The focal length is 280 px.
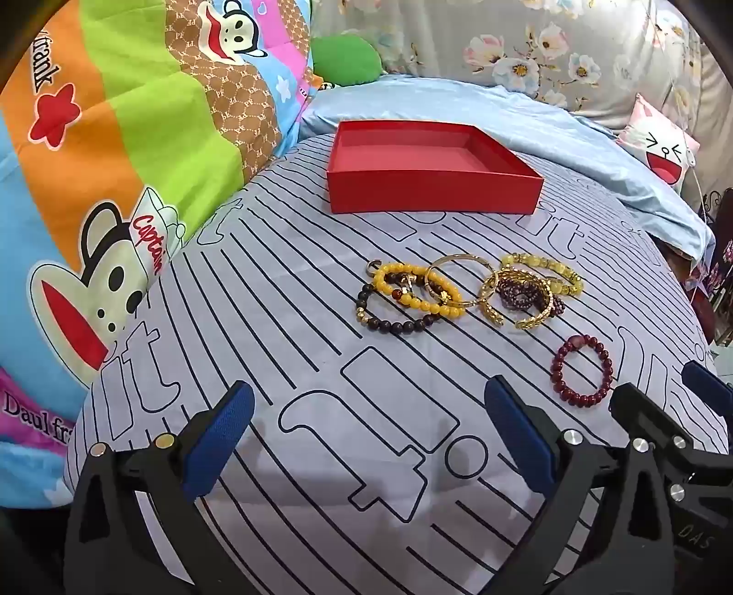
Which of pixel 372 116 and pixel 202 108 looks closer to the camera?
pixel 202 108

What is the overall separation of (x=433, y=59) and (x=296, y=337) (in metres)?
1.313

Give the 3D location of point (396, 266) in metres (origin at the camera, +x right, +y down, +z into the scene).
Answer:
(0.025, -0.025, 0.226)

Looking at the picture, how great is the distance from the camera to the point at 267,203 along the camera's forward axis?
0.316 metres

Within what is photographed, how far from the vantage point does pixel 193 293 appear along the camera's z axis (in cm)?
22.1

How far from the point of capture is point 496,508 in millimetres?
109

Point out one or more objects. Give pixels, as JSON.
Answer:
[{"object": "red box", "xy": [431, 166]}]

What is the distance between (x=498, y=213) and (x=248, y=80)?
44.8 cm

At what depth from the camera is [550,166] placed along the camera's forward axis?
0.425m

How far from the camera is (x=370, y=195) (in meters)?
0.274

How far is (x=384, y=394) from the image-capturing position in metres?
0.163

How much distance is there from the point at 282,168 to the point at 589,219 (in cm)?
46.3

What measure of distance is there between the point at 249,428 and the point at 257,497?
0.044 metres

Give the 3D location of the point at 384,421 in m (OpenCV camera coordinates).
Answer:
(0.011, 0.071, 0.151)

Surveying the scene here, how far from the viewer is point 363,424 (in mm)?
149

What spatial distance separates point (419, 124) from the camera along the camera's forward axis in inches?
16.33

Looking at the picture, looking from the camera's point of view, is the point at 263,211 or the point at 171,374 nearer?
the point at 171,374

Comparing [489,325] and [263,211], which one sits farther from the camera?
[263,211]
